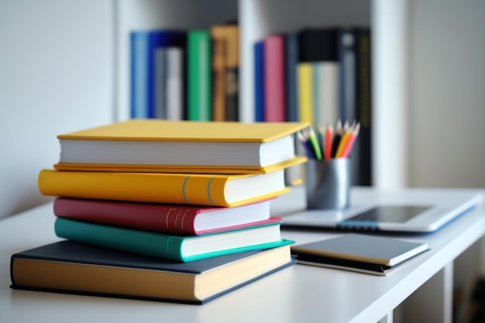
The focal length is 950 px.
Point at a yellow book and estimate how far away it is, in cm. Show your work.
Position in the image: (182, 147)
Opposite edges: (61, 149), (294, 145)
Span in the image = √((294 − 61)² + (149 − 145)²) = 233 px
True span ≈ 21.5 cm
Distance from the camera = focal length × true span ÷ span in the image = 950 × 21.5 ÷ 233 = 87.7 cm
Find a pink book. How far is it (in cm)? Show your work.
Position in the image: (165, 214)
Opposite edges: (53, 210), (280, 221)
Span in the image = √((280 − 53)² + (221 − 210)²) = 227 px
True span ≈ 20.1 cm
Distance from the camera = focal length × true span ÷ span in the image = 950 × 20.1 ÷ 227 = 84.1 cm
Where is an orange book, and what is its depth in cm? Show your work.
Position in the image: (228, 68)
Opposite edges: (226, 24), (230, 120)
Span in the image = √((230 − 226)² + (120 − 24)²) = 96 px
True span ≈ 19.5 cm
Distance from the camera = focal length × true span ÷ span in the image = 950 × 19.5 ÷ 96 = 193.0 cm
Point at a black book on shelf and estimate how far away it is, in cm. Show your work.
Position in the image: (363, 107)
Opposite edges: (363, 28), (365, 184)
Span in the image = √((365 − 363)² + (184 − 28)²) = 156 px
True span ≈ 29.9 cm
Distance from the camera = focal length × true span ÷ span in the image = 950 × 29.9 ÷ 156 = 182.1 cm
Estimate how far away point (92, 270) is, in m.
0.811
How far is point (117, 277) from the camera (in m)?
0.802
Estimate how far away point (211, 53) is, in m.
1.926
